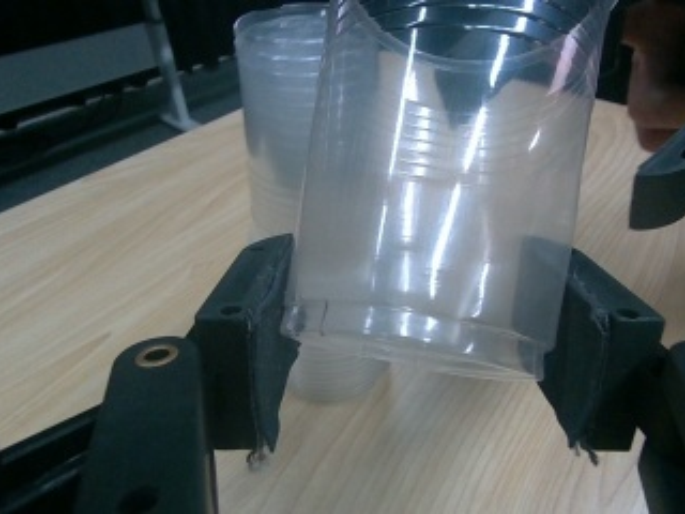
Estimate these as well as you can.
| true distance point (x=422, y=225) to point (x=422, y=273) (mm) | 7 |
| shallower of point (x=275, y=84) and the cup located at (x=439, y=193) | cup located at (x=439, y=193) |
| farthest of point (x=544, y=412) and point (x=73, y=337) | point (x=73, y=337) |
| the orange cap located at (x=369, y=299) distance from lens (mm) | Not in view |
